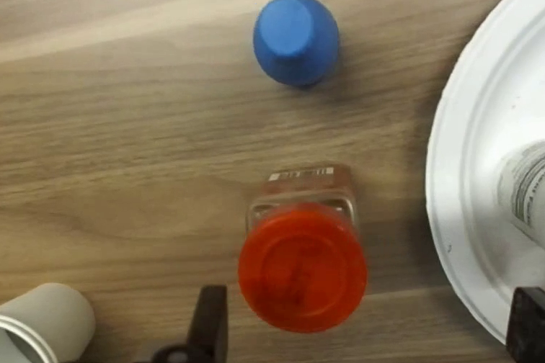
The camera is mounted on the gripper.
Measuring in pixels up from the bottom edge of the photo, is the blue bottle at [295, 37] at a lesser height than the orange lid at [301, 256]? no
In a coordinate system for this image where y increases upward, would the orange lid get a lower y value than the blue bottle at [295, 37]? yes
